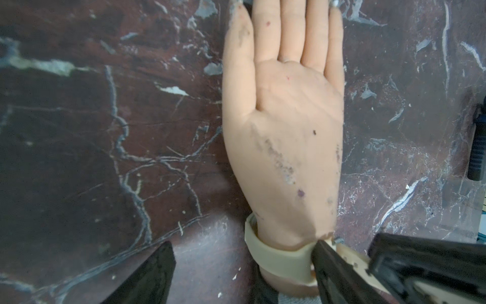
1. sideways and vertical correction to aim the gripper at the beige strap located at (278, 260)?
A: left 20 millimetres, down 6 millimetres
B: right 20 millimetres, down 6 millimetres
B: right 20 millimetres, down 6 millimetres
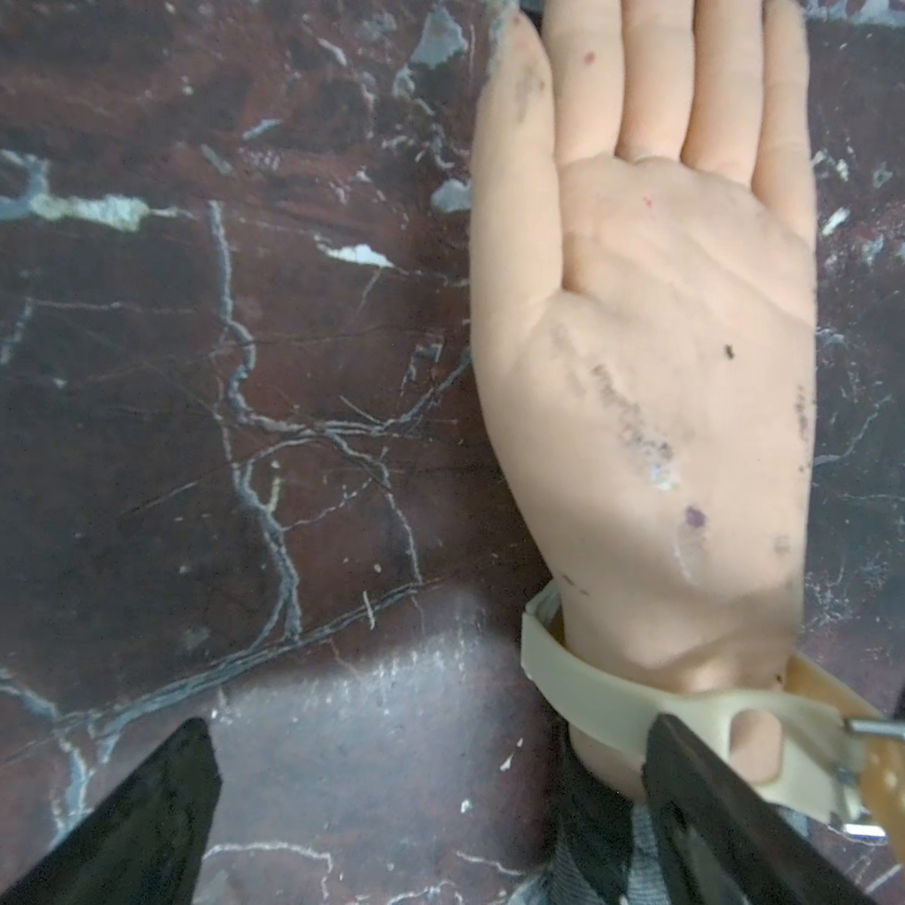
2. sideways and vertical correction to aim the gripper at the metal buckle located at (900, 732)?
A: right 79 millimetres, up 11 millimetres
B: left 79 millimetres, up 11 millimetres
A: right 79 millimetres, up 11 millimetres
